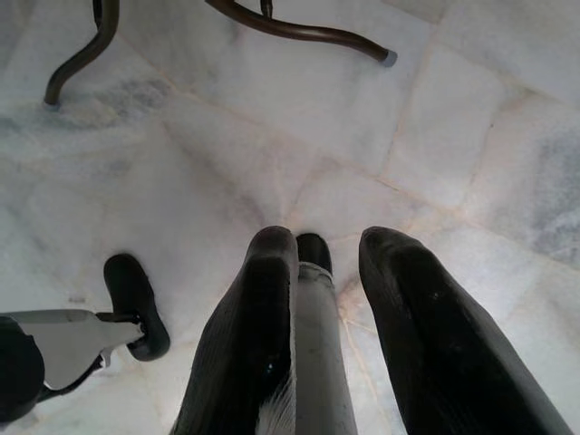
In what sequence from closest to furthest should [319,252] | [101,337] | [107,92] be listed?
[101,337] → [319,252] → [107,92]

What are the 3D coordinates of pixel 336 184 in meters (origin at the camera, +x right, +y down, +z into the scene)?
(0.080, -0.054, 0.643)

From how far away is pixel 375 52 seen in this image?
60.5 cm

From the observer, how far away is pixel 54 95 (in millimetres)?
643

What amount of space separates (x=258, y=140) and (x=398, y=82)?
0.880ft

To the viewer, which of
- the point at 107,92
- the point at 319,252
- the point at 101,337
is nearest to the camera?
the point at 101,337

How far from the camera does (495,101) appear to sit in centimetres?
63.3

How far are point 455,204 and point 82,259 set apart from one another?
0.677 m

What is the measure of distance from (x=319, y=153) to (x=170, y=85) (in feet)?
1.003

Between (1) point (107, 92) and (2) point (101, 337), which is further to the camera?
(1) point (107, 92)

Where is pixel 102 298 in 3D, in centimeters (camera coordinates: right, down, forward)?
(-34.5, 15.3, 66.8)

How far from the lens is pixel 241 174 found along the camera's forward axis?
0.659 meters

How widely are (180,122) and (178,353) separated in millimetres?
418

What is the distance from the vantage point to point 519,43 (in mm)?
636

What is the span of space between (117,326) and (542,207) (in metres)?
0.708

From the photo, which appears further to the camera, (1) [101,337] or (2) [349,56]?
(2) [349,56]

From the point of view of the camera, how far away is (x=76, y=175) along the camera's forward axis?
2.243 ft

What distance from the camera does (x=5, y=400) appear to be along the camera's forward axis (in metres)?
0.317

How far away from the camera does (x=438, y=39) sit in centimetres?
64.5

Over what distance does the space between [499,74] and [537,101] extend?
0.078 metres

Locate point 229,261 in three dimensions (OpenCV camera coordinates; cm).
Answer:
(-10.9, 8.2, 65.2)

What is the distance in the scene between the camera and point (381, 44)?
651 millimetres

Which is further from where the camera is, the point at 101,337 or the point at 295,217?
the point at 295,217
